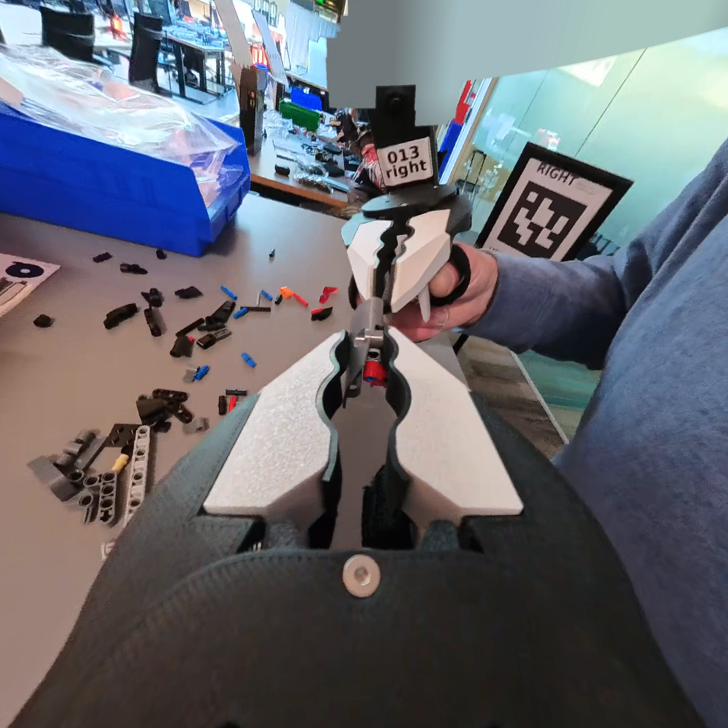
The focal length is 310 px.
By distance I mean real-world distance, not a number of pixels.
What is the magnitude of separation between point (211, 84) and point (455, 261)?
690.6 centimetres

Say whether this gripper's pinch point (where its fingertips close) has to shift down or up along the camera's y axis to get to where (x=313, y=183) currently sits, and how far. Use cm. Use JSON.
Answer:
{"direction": "up", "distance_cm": 88.0}

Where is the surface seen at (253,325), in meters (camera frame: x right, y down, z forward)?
(-0.115, -0.039, 0.316)

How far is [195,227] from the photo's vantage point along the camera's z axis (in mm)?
335

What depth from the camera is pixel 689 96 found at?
1.60 meters

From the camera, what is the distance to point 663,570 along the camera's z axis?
164 mm

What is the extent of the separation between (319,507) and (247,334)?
26.2cm

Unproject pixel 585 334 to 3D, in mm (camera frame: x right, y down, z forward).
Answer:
(232, -31, 321)

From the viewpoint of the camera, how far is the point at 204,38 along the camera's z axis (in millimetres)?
4445

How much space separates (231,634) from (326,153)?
240.0 cm

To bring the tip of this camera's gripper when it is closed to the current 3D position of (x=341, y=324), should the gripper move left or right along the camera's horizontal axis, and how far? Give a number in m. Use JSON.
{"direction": "left", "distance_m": 0.026}

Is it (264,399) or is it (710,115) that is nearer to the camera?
(264,399)

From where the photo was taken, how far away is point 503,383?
2.07 metres

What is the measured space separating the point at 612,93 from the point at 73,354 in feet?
10.06

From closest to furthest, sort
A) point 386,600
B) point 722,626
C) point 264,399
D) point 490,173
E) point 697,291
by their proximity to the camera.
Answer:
1. point 386,600
2. point 264,399
3. point 722,626
4. point 697,291
5. point 490,173

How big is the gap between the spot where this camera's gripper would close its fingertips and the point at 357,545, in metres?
0.14

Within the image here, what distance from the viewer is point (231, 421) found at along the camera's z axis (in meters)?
0.08

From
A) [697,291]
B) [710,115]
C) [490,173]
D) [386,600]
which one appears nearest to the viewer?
[386,600]

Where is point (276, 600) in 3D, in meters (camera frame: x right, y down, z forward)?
(-0.013, 0.036, 0.046)

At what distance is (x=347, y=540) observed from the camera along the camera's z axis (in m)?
0.20

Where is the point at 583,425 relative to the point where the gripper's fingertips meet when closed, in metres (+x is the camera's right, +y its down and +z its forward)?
(0.179, 0.066, 0.097)

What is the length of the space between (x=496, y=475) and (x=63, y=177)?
44.2 centimetres

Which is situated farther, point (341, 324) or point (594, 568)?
point (341, 324)

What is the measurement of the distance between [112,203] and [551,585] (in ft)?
1.45

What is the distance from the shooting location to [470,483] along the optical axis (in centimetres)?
6.8

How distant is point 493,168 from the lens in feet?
10.85
